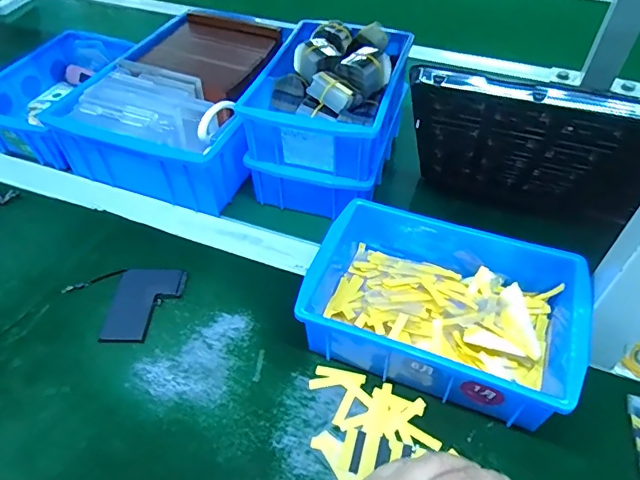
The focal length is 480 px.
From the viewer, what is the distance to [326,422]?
14.12 inches

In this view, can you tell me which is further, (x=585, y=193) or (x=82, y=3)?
(x=82, y=3)

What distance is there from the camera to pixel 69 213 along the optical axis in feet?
1.671

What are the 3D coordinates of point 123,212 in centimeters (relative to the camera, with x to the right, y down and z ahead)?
(-21.2, -2.9, 51.6)

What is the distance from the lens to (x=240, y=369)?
1.274 ft

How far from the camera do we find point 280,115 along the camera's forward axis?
427 millimetres

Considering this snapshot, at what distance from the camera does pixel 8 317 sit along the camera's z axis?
1.375ft

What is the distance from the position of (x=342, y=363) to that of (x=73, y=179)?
0.381m

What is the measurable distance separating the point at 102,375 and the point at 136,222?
174mm

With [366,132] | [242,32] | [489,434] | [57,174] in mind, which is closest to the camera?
[489,434]

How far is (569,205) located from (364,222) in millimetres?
223

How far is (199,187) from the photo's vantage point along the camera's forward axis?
0.485 meters

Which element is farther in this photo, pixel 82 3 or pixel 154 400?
pixel 82 3

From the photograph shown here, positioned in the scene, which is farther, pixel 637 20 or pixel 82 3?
pixel 82 3

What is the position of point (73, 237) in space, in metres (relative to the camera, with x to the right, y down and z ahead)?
(-0.247, -0.002, 0.477)

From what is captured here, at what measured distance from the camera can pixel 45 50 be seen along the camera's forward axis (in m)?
0.632

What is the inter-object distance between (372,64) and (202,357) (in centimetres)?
30.8

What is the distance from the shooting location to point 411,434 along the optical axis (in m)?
0.350

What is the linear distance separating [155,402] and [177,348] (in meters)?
0.048

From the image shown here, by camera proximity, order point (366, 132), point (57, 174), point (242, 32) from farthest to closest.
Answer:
point (242, 32) > point (57, 174) > point (366, 132)

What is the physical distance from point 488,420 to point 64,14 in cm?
112.4

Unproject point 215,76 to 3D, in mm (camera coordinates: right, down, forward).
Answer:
(-153, -240, 700)

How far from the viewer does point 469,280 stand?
42.0 centimetres
